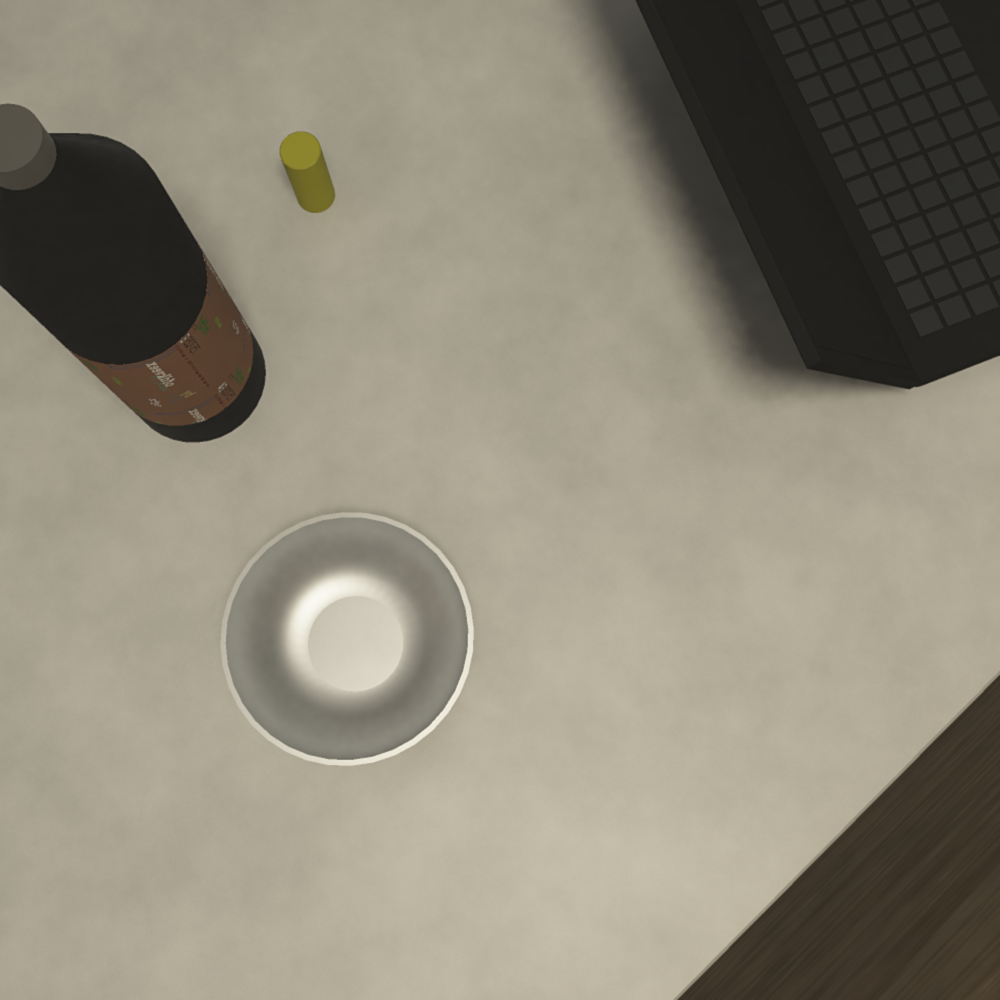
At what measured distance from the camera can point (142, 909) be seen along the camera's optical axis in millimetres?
754

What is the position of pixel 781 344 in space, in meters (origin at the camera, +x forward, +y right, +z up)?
(0.820, 0.178, 0.098)

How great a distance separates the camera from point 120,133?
0.86 metres

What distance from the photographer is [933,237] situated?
82.1 cm

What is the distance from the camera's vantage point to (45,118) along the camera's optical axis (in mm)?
863

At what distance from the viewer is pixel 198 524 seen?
802 mm

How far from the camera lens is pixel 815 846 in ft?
2.48

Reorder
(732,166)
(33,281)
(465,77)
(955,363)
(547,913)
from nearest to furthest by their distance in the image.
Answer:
(33,281) → (732,166) → (547,913) → (955,363) → (465,77)

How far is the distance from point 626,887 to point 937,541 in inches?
11.06

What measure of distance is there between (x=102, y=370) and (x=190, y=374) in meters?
0.05

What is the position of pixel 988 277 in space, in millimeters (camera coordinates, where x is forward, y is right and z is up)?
(814, 307, 140)

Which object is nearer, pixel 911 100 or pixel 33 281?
pixel 33 281

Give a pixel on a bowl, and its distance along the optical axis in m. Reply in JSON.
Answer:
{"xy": [347, 638], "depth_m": 0.782}

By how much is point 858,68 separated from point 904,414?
0.761 feet

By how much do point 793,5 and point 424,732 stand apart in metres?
0.53

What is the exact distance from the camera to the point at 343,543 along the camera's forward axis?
77.8cm

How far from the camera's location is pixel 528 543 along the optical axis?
2.611 feet

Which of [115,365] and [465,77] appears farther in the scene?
[465,77]
